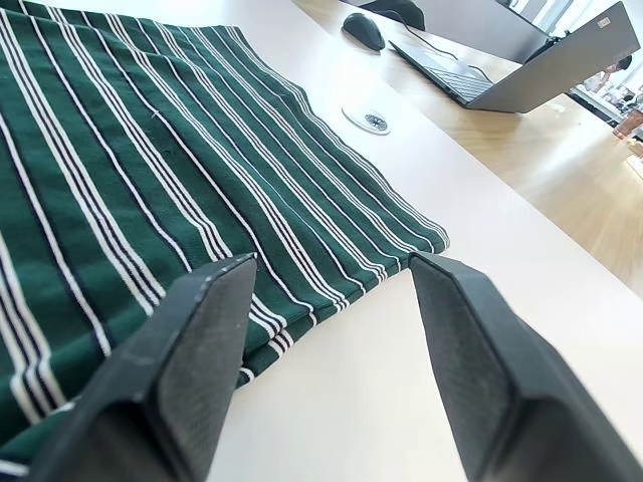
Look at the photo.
Looking at this photo, what's the depth of the laptop seen at <523, 70>? [cm] Return JSON.
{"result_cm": 49.5}
Measure how far the laptop seen at <523, 70> and the mouse seen at <364, 29> are from each other. [cm] Return JSON.
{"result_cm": 28.1}
Is the separation between pixel <199, 90> and the camera under 10 cm? Return JSON.
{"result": false}
dist pixel <16, 264> to pixel <232, 108>? [cm] Return JSON.
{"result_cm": 18.6}
